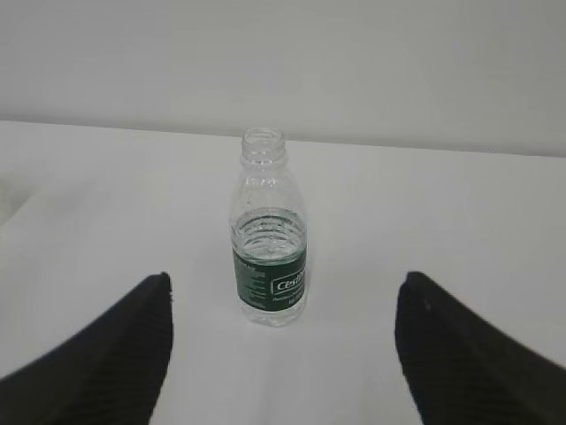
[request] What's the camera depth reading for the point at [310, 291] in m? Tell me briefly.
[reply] Roughly 0.403 metres from the viewpoint.
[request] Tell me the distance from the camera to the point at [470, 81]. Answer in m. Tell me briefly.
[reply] 0.543 metres from the camera.
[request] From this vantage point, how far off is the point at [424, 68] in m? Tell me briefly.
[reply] It's 0.542 metres away.
